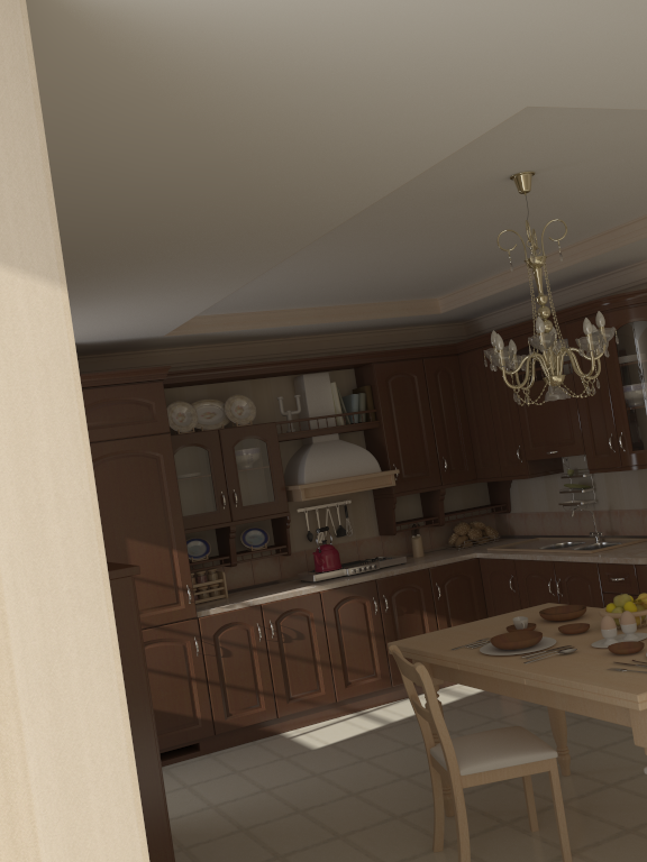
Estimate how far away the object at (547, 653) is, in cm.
371.2
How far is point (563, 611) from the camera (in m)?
4.315
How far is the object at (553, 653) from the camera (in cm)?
364.8
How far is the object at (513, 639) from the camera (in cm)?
389.7
